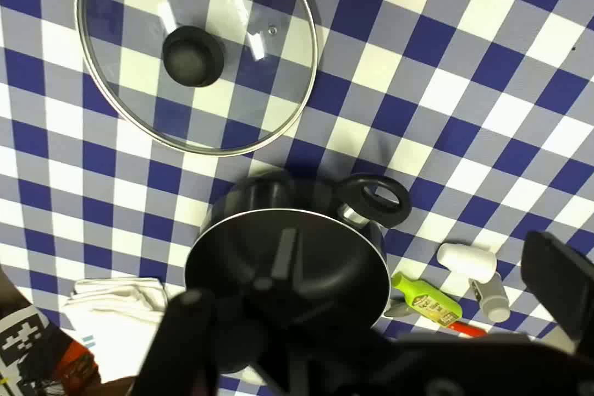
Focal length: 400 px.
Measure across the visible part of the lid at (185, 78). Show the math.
Real size ≈ 23.9 cm
Edge pixels: (93, 78), (313, 78)
Size in the image = 313 - 93 = 220 px
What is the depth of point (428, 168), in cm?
49.9
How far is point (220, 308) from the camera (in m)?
0.110
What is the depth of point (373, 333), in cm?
9.1
